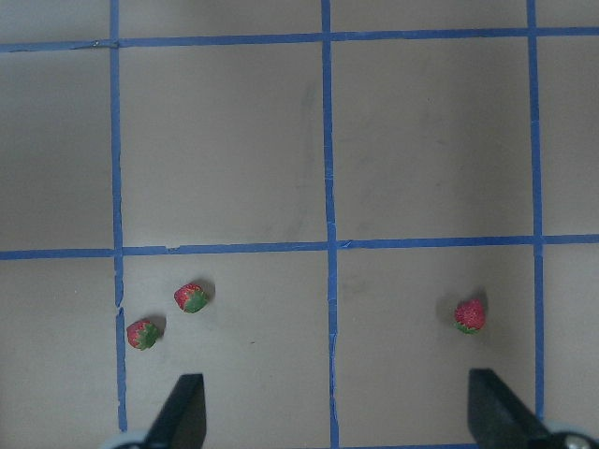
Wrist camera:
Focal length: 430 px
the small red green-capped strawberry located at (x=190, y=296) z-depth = 46.8cm
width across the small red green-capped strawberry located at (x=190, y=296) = 2.9cm
